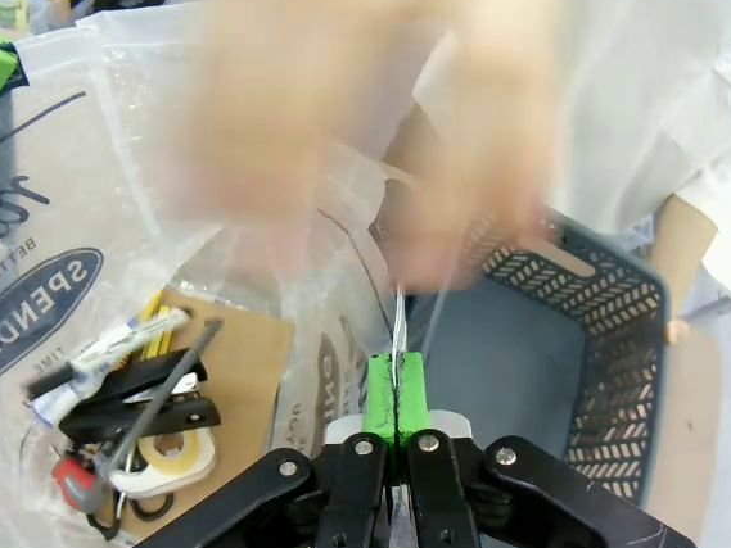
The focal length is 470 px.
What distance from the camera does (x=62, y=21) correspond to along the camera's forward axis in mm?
1129

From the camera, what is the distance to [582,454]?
1.489 feet

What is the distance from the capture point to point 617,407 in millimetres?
454

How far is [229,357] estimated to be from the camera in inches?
14.92

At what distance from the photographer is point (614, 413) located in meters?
0.453

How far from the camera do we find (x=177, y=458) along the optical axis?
322mm

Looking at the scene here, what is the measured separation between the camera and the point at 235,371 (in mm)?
376

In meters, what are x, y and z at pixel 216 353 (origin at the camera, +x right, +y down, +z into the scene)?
(-0.126, 0.067, 0.376)

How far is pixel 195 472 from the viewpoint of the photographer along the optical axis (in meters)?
0.322

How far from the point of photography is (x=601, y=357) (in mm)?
506
